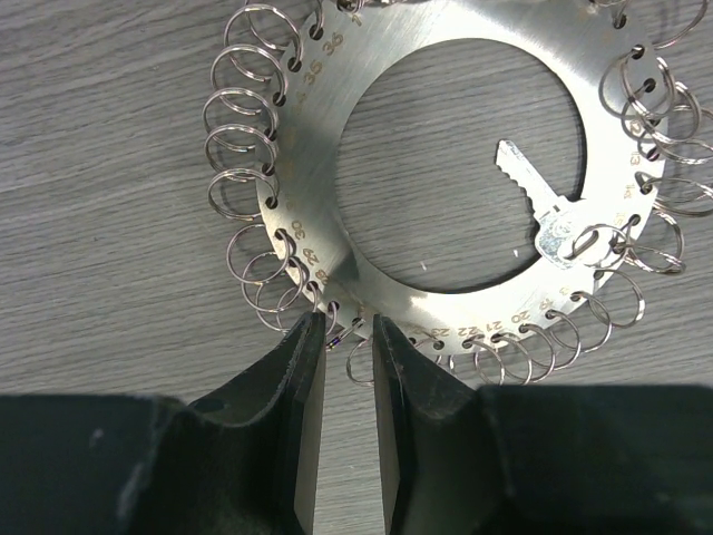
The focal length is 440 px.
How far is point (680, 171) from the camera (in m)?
0.152
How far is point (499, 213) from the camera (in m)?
0.156
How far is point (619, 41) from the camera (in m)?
0.136
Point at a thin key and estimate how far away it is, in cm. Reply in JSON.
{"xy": [510, 161], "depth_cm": 14.8}
